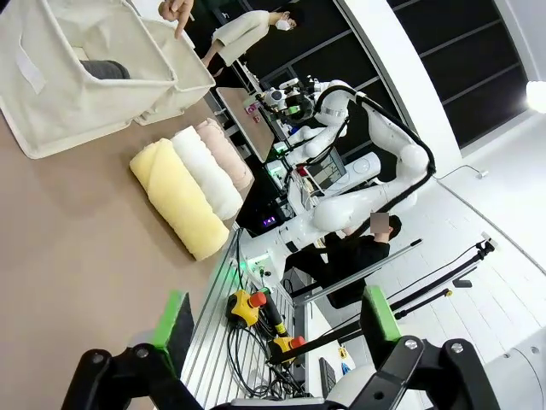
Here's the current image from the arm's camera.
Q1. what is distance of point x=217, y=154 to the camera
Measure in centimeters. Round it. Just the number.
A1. 81

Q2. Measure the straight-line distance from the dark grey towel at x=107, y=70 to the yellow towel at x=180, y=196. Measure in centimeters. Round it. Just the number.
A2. 24

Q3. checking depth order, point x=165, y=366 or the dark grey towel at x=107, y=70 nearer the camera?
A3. point x=165, y=366

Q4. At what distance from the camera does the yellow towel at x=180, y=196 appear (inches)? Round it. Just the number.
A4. 19

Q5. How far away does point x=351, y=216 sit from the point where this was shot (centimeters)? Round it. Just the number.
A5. 96

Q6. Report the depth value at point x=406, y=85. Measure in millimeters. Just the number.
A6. 4095

